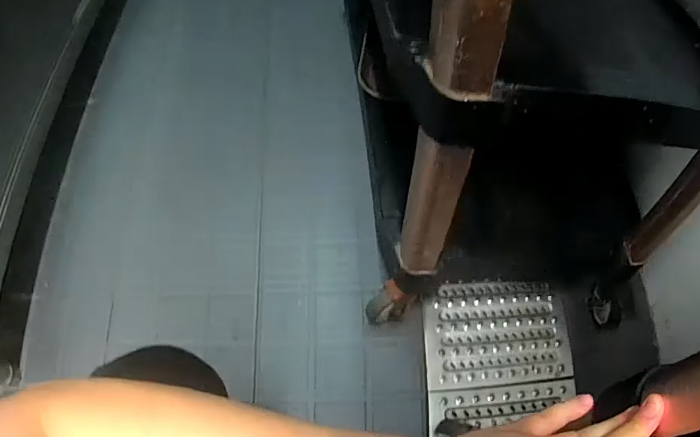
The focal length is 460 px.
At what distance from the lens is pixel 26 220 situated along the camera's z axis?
0.892 metres

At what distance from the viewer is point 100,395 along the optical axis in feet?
0.689

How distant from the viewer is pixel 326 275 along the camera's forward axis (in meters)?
0.864

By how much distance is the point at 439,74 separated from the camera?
379 mm

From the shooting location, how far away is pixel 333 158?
1.010m

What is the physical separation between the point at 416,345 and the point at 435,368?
5.4 cm

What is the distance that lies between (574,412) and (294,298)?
62.9 cm

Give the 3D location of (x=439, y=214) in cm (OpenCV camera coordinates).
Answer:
(10.9, -0.6, 55.4)

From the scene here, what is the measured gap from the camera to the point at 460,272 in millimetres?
857

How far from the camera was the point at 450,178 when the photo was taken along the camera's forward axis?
0.499 m

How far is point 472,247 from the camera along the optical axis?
0.843 metres

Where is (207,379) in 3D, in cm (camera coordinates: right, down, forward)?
(-11.7, 13.6, 36.0)

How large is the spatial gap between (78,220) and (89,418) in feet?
2.814

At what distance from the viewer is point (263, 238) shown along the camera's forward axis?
902mm

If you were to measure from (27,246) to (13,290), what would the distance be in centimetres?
11.1

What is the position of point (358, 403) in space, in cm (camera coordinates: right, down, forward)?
(2.4, 31.1, 74.4)
